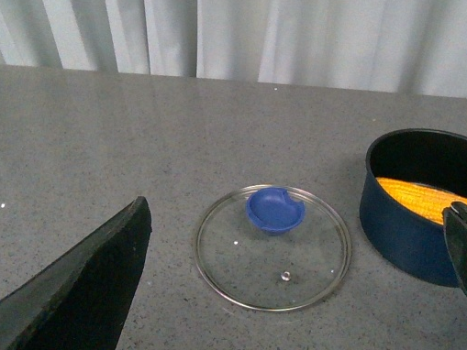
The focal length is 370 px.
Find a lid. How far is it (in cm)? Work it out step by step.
Pixel: (261, 269)
Edges: (194, 241), (351, 255)
Span in pixels = √((351 − 194)² + (255 − 241)²) = 158 px
Real span ≈ 16.8 cm
Depth = focal length × real span / span in pixels = 370 × 16.8 / 158 = 39.3 cm
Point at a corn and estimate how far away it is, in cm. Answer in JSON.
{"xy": [427, 201], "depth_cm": 40.6}
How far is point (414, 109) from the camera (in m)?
0.671
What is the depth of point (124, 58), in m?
0.757
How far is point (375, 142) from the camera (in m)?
0.416
